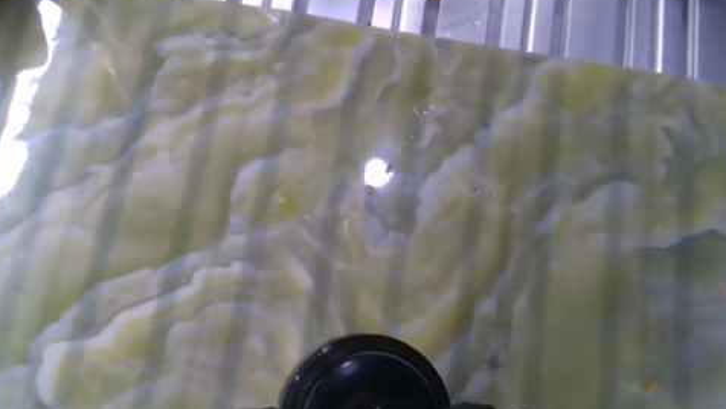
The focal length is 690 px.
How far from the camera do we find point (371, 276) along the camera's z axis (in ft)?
1.249

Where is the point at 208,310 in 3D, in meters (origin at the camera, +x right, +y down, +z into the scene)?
(-0.083, 0.057, 0.372)

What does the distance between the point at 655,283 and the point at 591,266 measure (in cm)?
3.7

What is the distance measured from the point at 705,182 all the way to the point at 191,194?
0.979ft

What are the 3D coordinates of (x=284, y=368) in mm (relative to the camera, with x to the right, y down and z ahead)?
(-42, 87, 365)

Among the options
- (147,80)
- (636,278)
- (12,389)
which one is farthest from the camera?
(147,80)

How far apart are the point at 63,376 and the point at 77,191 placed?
0.100 meters

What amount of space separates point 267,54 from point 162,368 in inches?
7.50

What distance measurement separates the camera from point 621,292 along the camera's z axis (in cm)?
38.2

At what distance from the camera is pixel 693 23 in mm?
437

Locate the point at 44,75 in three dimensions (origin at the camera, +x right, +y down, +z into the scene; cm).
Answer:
(-18.4, -7.5, 40.9)

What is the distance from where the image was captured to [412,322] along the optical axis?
37.4cm

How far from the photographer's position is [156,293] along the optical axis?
1.228 ft

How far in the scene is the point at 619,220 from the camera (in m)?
0.394

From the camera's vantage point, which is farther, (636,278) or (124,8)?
(124,8)

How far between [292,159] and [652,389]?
9.28 inches

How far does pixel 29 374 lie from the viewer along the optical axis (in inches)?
14.20

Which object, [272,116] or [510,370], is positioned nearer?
[510,370]

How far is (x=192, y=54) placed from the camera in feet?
1.365

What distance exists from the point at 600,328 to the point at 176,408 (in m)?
0.231

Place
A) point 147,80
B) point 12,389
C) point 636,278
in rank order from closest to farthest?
1. point 12,389
2. point 636,278
3. point 147,80

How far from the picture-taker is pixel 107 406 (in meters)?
0.357
